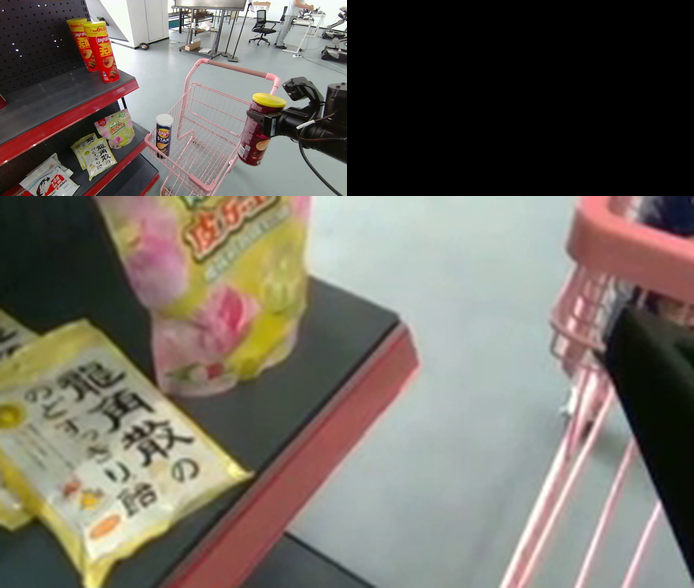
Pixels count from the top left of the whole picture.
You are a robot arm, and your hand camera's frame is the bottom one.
The camera sees the spot at pixel 109,516 at a depth of 54.4 centimeters.
The camera sees the spot at pixel 506,489 at a depth of 126.5 centimeters.
The camera sees the spot at pixel 509,494 at a depth of 126.2 centimeters.
The camera sees the spot at pixel 424,467 at a depth of 127.3 centimeters.
The camera sees the spot at pixel 419,551 at a depth of 117.7 centimeters.
